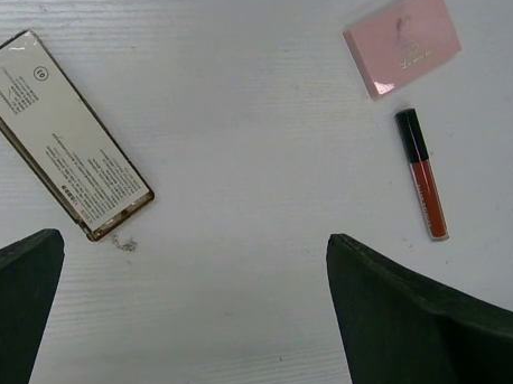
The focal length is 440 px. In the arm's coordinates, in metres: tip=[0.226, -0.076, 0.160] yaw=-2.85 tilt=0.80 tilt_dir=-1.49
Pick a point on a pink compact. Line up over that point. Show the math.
Pink compact: at (408, 38)
Where the gripper would land: (155, 194)
Gap right in the picture: about 0.175 m
Gap up in the picture: about 0.107 m
Picture right, in the arm's axes = (cos(yaw), sin(yaw)) = (cos(-2.85), sin(-2.85)) = (-0.958, -0.287)
Picture up, in the arm's axes = (-sin(yaw), cos(yaw)) = (0.287, -0.958)
Move = gap right * picture right + gap up * picture up = 0.175 * (-0.958, -0.287) + 0.107 * (0.287, -0.958) = (-0.137, -0.153) m
New position = tip + move = (0.226, -0.076) + (-0.137, -0.153) = (0.089, -0.229) m
Length of the move = sqrt((-0.137)^2 + (-0.153)^2) = 0.205 m
Lined up to begin with (within 0.02 m)? 0.205 >= 0.02, so no
